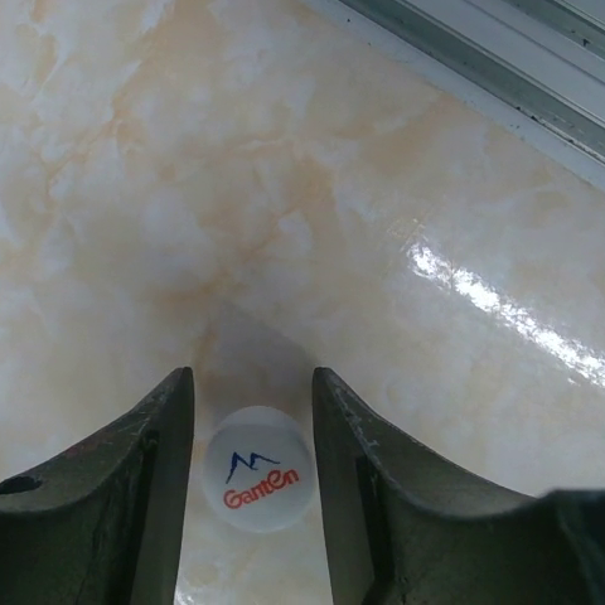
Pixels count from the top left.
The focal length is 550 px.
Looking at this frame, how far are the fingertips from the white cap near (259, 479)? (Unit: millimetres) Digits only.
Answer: 26
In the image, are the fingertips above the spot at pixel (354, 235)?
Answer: no
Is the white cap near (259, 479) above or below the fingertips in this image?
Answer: below
